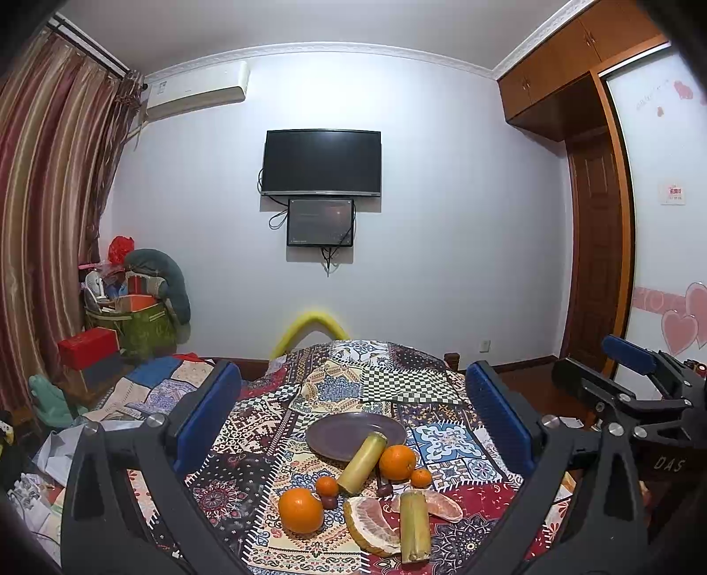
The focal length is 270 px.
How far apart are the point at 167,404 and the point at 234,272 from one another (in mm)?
1042

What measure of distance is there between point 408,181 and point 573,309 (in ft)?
5.690

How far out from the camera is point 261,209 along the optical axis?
160.0cm

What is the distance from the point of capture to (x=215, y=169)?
1.527 m

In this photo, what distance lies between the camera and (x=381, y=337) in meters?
1.784

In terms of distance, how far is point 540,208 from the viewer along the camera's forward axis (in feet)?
5.830

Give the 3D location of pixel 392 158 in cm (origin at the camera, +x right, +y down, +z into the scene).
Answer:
(24.7, -82.9, 163.0)

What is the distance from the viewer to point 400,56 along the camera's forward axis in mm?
1524

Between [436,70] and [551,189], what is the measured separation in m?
1.371

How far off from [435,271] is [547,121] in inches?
61.60

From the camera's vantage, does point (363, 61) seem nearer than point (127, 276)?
No

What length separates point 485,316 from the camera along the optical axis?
185.1cm

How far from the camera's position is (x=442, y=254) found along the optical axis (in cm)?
174.7

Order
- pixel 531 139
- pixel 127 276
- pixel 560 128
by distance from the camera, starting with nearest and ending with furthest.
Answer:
pixel 127 276
pixel 560 128
pixel 531 139

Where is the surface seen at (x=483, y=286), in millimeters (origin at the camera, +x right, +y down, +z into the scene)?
(931, 13, 1812)

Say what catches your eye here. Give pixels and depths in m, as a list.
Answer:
- green bag (133,327): 1.155 m
- dark purple plate (354,434): 0.496 m

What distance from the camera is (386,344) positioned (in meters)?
0.963
